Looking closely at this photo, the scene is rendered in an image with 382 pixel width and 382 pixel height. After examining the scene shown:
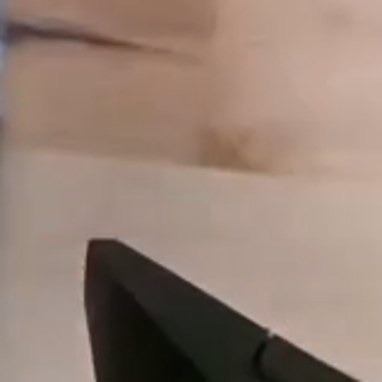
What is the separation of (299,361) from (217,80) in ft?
0.190

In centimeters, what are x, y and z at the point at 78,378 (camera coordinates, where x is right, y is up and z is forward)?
(-1.9, -3.2, 13.4)

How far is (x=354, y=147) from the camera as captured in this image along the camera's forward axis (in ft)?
0.419

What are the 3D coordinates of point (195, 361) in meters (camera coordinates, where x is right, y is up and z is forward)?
(0.000, -0.015, 0.072)

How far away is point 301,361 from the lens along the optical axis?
75 millimetres

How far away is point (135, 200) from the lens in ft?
0.416

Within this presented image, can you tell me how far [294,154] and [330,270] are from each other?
0.77 inches

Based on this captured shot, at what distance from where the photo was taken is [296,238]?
131mm

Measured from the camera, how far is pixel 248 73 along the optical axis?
0.123 metres

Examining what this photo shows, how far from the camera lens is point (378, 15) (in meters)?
0.123

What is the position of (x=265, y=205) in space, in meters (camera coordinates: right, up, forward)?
(0.011, -0.002, 0.129)

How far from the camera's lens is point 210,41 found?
12.1 cm

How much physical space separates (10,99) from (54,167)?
0.042 feet

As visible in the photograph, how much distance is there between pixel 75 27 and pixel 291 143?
0.122ft

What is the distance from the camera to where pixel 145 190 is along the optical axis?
0.415 ft

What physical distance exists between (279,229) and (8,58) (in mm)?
50

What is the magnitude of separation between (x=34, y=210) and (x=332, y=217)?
4.6cm

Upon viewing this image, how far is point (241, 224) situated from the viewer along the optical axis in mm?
129
